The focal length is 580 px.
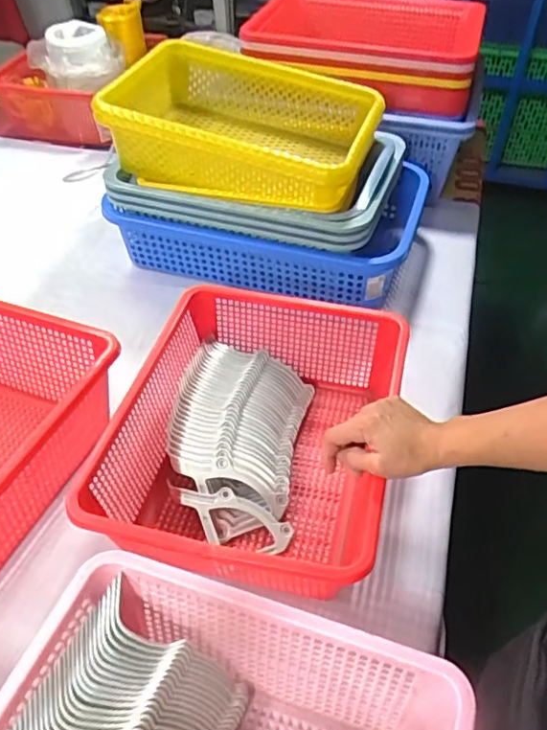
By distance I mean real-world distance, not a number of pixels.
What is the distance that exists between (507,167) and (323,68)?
1628 mm

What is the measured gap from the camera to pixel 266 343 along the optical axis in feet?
2.434

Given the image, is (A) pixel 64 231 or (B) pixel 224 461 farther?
(A) pixel 64 231

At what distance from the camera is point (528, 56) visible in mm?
2118

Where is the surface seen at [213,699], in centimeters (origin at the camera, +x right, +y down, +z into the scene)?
(-4.9, 27.4, 45.3)

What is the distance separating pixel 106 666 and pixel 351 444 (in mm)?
276

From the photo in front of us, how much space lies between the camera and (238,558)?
46.0 cm

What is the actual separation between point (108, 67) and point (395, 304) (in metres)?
0.742

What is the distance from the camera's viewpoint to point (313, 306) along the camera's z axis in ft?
2.310

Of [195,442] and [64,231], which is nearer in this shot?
[195,442]

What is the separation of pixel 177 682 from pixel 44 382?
42.2cm

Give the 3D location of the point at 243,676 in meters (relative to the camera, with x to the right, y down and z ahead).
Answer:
(-0.026, 0.271, 0.483)

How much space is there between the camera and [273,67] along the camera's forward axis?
949mm

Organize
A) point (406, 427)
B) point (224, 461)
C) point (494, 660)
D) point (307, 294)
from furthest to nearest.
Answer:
point (307, 294)
point (224, 461)
point (406, 427)
point (494, 660)

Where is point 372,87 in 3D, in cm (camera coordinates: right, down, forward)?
(15.5, -42.7, 94.0)

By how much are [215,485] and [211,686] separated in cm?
20.7

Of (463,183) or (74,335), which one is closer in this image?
(74,335)

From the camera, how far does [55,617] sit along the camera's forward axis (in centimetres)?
42.2

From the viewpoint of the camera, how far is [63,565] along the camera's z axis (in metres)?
0.600

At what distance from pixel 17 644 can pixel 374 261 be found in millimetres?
601

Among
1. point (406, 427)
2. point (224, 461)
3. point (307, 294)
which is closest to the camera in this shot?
point (406, 427)

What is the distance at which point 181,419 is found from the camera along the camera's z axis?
0.644 metres

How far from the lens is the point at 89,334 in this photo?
25.69 inches
